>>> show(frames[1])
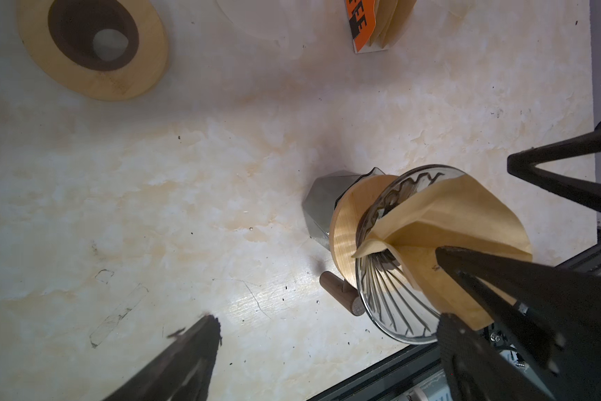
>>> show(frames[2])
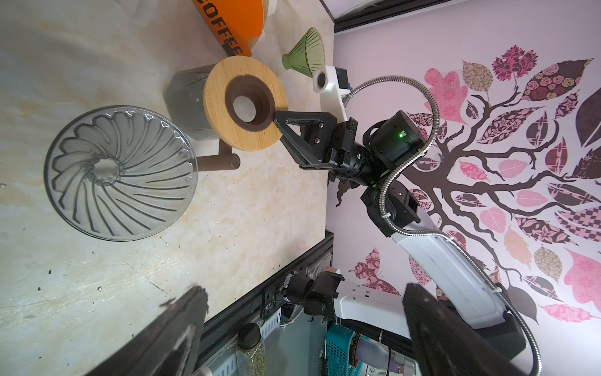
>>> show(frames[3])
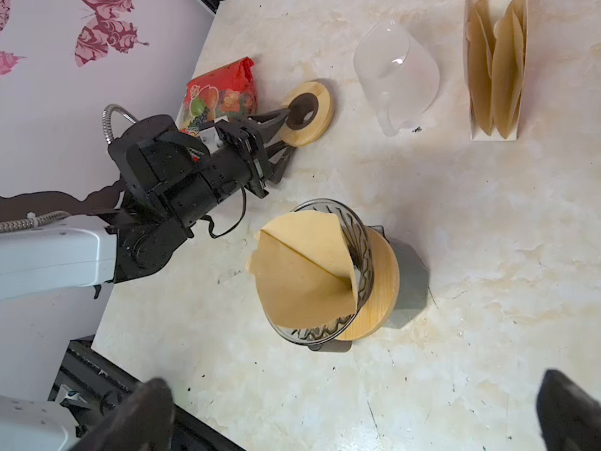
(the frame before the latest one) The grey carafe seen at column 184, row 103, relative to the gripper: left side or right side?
left

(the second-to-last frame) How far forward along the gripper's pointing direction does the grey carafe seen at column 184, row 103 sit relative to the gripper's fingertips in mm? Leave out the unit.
229

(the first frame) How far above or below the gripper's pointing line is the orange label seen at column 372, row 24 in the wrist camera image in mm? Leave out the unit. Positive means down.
-133

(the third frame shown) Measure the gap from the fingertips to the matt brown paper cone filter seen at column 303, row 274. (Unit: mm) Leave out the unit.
239

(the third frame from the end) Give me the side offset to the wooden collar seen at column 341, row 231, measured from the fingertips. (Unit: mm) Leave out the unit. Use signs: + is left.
-14

